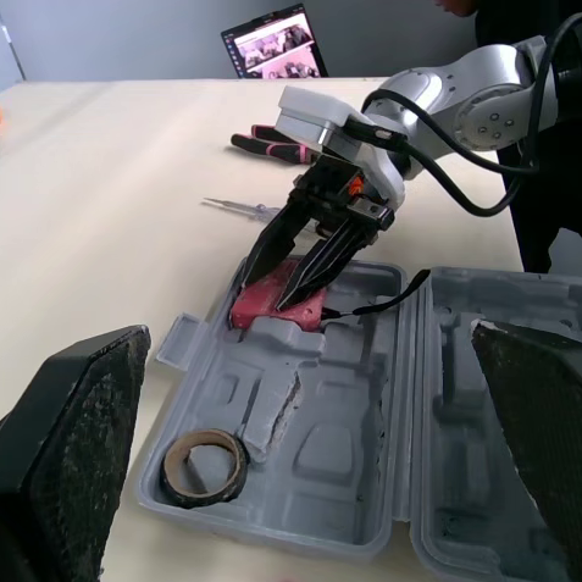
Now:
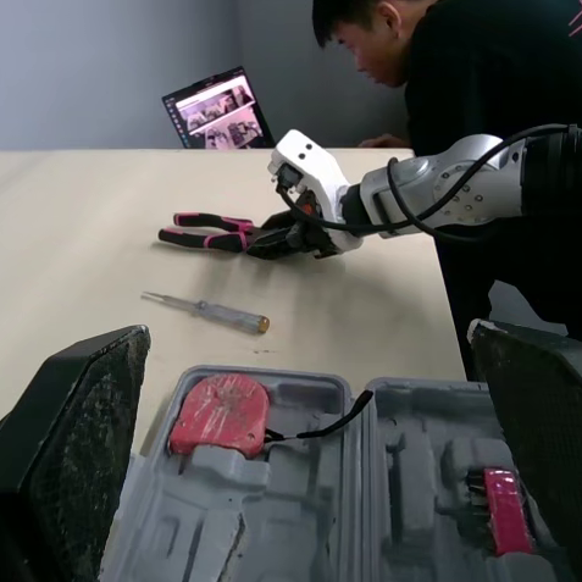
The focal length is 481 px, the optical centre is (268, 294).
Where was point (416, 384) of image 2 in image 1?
[474, 274]
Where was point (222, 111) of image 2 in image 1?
[280, 50]
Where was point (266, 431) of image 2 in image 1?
[323, 309]
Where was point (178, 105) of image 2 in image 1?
[237, 41]
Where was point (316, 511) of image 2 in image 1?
[369, 377]
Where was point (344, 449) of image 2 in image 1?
[399, 324]
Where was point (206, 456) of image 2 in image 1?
[265, 326]
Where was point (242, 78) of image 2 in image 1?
[301, 16]
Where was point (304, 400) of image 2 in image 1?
[360, 287]
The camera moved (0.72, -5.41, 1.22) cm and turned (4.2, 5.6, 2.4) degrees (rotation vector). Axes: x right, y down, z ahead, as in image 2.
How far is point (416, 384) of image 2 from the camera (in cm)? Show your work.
Same point in image 1: (474, 274)
Lens distortion: small
With the camera's turn undone = (474, 274) rotated by (-4.2, -5.6, -2.4) degrees = (420, 302)
Parallax in y = 302 - 384 = -82 px
Pixels from centre = 302 - 294 = 8 px
Depth = (focal length × move down - pixels from centre × move ahead) / parallax = (481 × (-5.41) - 8 × 1.22) / (-82) = (-2602.21 - 9.76) / (-82) = -2611.97 / (-82) = 31.9 cm
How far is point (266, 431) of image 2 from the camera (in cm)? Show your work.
Same point in image 1: (323, 309)
Lens distortion: small
With the camera's turn undone = (323, 309) rotated by (-4.2, -5.6, -2.4) degrees = (277, 343)
Parallax in y = 343 - 431 = -88 px
Pixels from centre = 343 - 294 = 49 px
Depth = (focal length × move down - pixels from centre × move ahead) / parallax = (481 × (-5.41) - 49 × 1.22) / (-88) = (-2602.21 - 59.78) / (-88) = -2661.99 / (-88) = 30.2 cm
